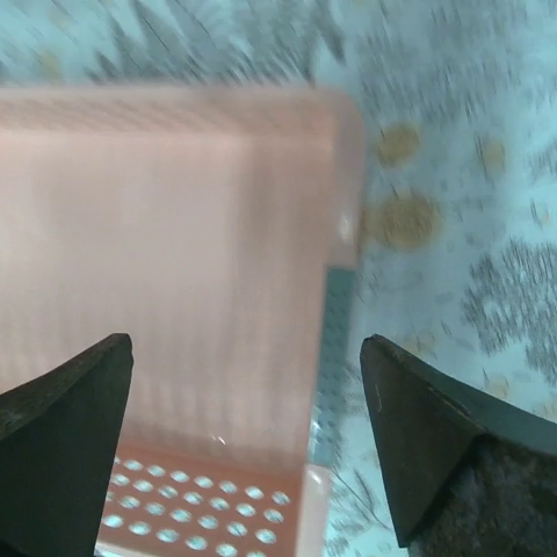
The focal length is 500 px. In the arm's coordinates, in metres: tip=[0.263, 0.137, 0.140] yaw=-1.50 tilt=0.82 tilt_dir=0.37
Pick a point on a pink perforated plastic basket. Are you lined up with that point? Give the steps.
Pink perforated plastic basket: pixel (81, 214)
Going straight down, the gripper lands at: (320, 293)
Offset right in the image ≈ -0.146 m
Offset up in the image ≈ 0.044 m
Image right, in the arm's axes = (cos(yaw), sin(yaw)) = (cos(-1.50), sin(-1.50)) = (0.071, -0.997)
Image up, in the arm's axes = (-sin(yaw), cos(yaw)) = (0.997, 0.071)
Move = offset right * image right + offset up * image up = -0.146 * (0.071, -0.997) + 0.044 * (0.997, 0.071) = (0.034, 0.149) m
Target = tip + move = (0.263, 0.137) + (0.034, 0.149) = (0.297, 0.286) m
Distance to move = sqrt(0.034^2 + 0.149^2) = 0.153 m
Lined up (within 0.02 m)? 0.153 >= 0.02, so no
